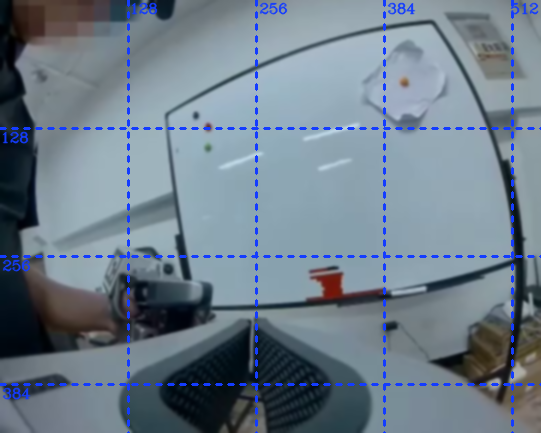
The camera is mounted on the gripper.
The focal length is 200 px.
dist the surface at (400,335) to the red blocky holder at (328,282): 86.8 centimetres
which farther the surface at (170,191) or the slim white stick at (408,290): the surface at (170,191)
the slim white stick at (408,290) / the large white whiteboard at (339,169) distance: 42.5 centimetres
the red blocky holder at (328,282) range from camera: 63.9 centimetres
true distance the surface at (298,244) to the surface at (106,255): 201.0 centimetres
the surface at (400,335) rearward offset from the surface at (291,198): 34.9 centimetres
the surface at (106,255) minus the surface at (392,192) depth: 109.8 centimetres
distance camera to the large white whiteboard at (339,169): 62.8 centimetres
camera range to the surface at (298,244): 67.0 centimetres
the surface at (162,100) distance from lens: 138.0 centimetres
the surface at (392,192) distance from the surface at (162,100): 168.2 centimetres
